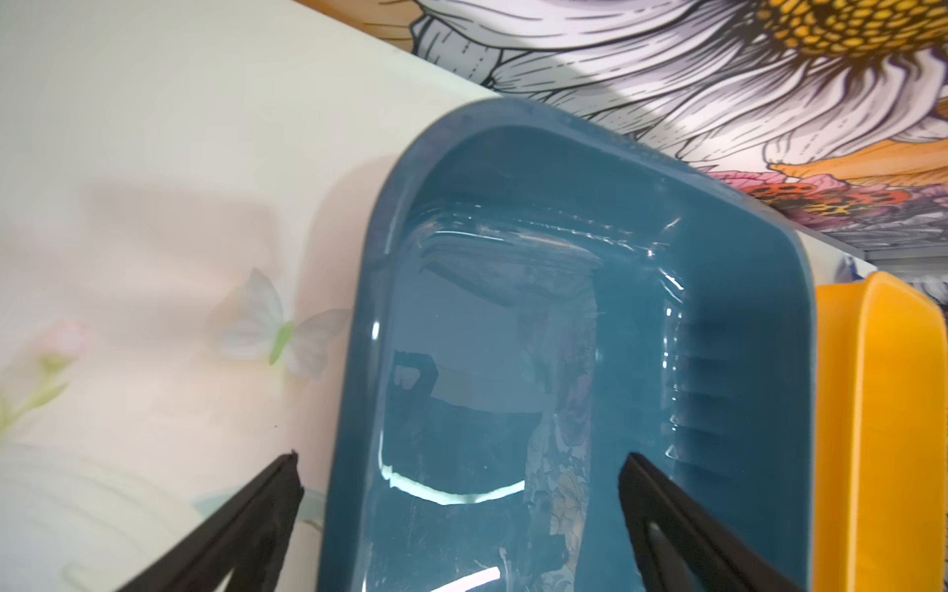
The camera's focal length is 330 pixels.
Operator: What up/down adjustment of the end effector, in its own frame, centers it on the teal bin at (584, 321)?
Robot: down: 20 mm
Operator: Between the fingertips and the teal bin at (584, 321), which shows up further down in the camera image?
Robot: the fingertips
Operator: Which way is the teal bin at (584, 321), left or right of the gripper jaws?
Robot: right
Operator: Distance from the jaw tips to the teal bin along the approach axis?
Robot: 108 mm
